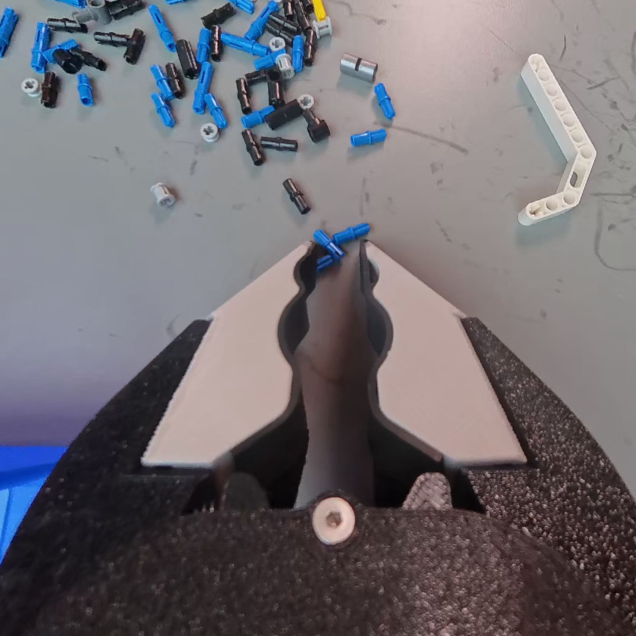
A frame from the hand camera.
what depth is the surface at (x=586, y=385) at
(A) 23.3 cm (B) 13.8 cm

B

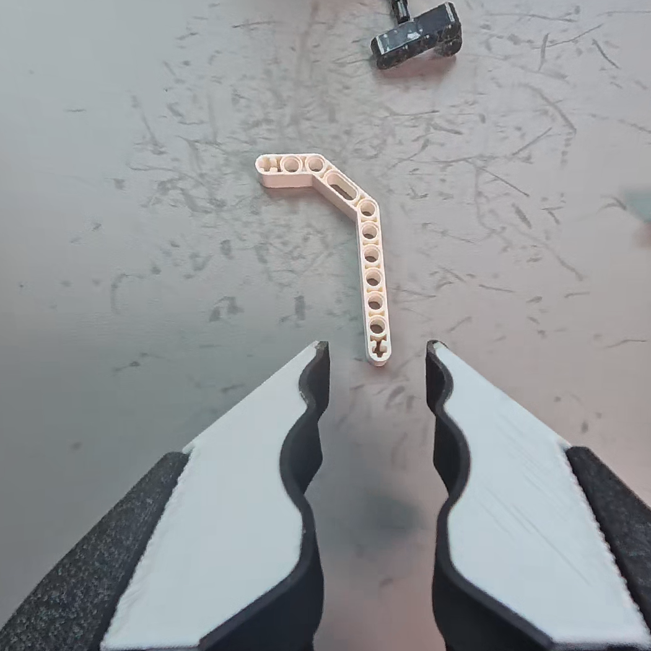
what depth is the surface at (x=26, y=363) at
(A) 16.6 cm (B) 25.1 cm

A

